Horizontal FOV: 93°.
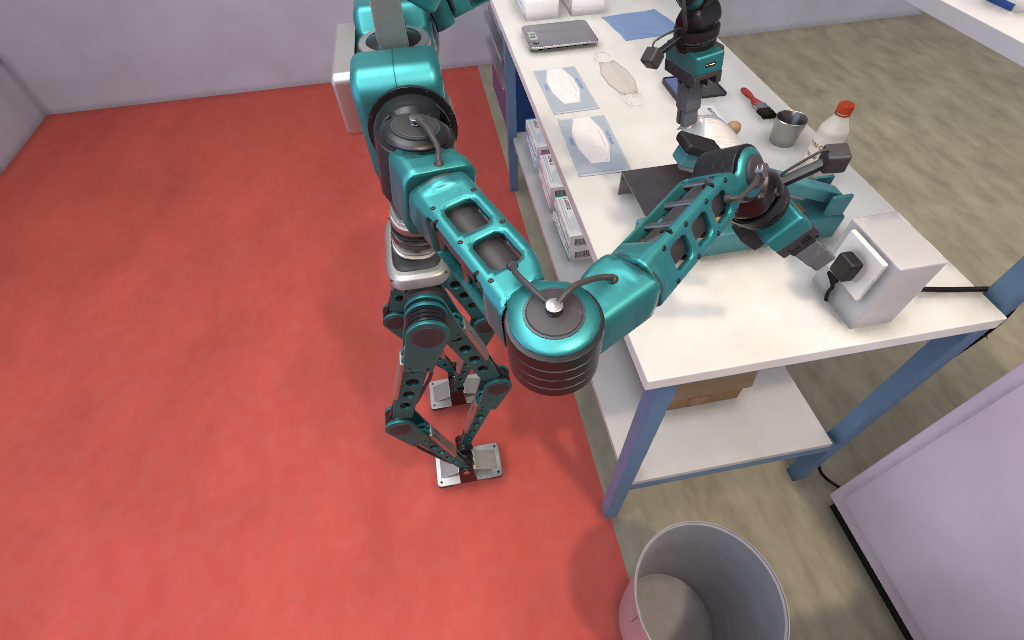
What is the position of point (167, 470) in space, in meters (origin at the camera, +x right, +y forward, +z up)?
(-1.145, 1.617, -0.500)

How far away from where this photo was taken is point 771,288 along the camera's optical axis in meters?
0.898

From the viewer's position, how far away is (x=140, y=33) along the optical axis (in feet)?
9.330

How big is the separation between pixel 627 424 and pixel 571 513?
36.6 cm

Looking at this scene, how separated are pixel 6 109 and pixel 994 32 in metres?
4.230

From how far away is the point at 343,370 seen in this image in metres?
1.838

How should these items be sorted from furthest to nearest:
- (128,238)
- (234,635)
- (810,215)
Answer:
(128,238)
(234,635)
(810,215)

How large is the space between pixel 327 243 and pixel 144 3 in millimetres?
1923

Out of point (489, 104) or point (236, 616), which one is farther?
point (489, 104)

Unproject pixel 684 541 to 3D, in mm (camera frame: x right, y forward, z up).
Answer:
(411, 1160, -528)

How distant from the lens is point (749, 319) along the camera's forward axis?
0.856 m

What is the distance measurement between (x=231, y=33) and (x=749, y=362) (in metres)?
3.469

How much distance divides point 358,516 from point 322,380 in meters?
0.543

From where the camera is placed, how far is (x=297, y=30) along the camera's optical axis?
2.974 m

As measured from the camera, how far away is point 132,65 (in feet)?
9.718

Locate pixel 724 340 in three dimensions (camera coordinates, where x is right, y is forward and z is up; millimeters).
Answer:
(363, 830, -35)

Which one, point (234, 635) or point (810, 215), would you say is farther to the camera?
point (234, 635)

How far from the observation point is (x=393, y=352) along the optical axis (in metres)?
1.882

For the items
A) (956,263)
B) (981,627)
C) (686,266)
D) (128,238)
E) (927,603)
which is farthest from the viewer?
(128,238)

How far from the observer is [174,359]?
6.212 feet

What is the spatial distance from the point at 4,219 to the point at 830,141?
3.537 metres

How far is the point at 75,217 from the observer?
2449 millimetres

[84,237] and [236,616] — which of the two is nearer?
[236,616]
